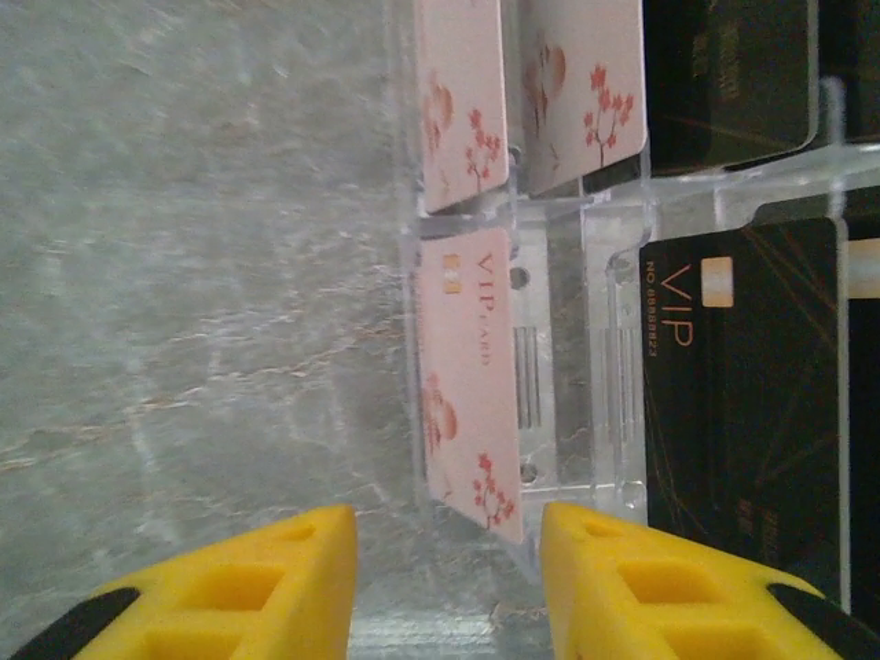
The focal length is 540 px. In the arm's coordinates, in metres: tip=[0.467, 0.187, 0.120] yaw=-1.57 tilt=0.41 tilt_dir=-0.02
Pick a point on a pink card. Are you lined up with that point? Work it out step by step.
Pink card: pixel (468, 399)
Going straight down, the gripper lands at: (444, 426)
Offset right in the image ≈ 0.007 m
Offset up in the image ≈ 0.011 m
Image right, in the arm's axes = (cos(yaw), sin(yaw)) = (cos(-1.57), sin(-1.57)) = (0.001, -1.000)
Image up, in the arm's axes = (-sin(yaw), cos(yaw)) = (1.000, 0.001)
Move = offset right * image right + offset up * image up = 0.007 * (0.001, -1.000) + 0.011 * (1.000, 0.001) = (0.011, -0.007) m
New position = tip + move = (0.467, 0.187) + (0.011, -0.007) = (0.478, 0.180) m
Length of the move = sqrt(0.011^2 + (-0.007)^2) = 0.013 m
Lined up (within 0.02 m)? 0.013 < 0.02, so yes
